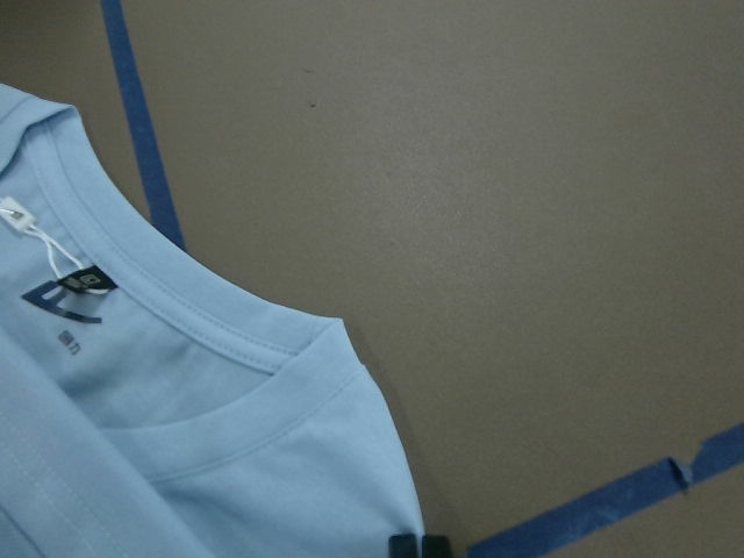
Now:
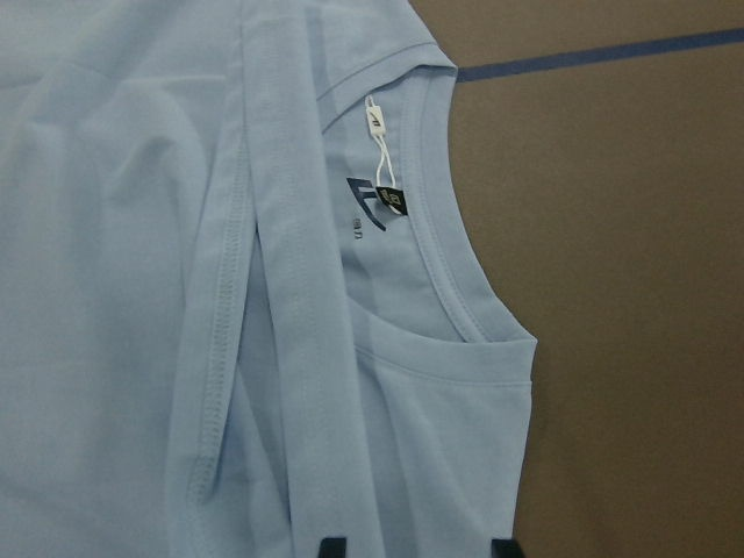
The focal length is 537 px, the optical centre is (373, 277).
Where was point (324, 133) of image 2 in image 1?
out of view
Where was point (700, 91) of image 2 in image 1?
out of view
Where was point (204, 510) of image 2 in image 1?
out of view
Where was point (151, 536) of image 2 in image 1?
out of view
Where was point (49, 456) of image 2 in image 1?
out of view
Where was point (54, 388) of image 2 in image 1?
out of view
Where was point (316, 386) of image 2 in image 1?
out of view
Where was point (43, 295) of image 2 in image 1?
out of view
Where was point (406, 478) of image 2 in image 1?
out of view
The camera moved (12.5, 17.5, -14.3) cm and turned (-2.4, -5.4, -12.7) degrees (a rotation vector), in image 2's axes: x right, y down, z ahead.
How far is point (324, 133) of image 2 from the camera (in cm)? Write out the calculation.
In image 1: out of view, so can't triangulate
Estimated depth ≈ 28.6 cm
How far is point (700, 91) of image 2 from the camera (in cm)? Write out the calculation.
In image 1: out of view, so can't triangulate
Estimated depth ≈ 28.8 cm
